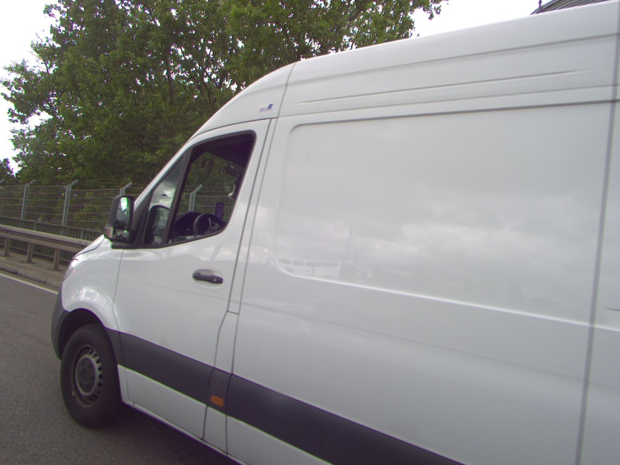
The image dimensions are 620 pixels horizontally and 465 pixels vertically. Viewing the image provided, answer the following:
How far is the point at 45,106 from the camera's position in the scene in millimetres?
19794

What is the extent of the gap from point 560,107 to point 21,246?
1389 centimetres

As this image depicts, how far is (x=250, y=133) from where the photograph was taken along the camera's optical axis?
227cm

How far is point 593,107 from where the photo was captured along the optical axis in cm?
136

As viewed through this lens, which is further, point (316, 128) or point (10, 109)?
point (10, 109)

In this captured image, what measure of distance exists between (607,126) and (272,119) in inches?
61.1

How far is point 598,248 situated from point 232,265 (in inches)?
64.5

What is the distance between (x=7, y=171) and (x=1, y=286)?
15714 mm

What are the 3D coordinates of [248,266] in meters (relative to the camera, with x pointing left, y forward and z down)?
(0.34, 2.07, 0.18)

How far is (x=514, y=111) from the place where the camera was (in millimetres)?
1462

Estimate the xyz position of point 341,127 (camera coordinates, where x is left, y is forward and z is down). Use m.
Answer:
(-0.16, 1.97, -0.52)

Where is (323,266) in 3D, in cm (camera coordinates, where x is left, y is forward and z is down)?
(-6, 173, 15)

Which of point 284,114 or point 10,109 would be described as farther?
point 10,109

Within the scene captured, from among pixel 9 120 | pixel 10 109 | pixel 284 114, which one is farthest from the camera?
pixel 10 109

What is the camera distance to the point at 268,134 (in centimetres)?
219

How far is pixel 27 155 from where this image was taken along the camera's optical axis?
16486 mm

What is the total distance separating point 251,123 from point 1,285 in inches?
301

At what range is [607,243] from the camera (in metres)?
1.31

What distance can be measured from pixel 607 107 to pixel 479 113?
435 millimetres

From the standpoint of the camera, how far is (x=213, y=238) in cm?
231

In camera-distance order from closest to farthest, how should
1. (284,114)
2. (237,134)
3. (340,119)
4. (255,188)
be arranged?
(340,119), (284,114), (237,134), (255,188)

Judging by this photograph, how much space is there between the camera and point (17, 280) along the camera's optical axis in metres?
8.04

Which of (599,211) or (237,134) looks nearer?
(599,211)
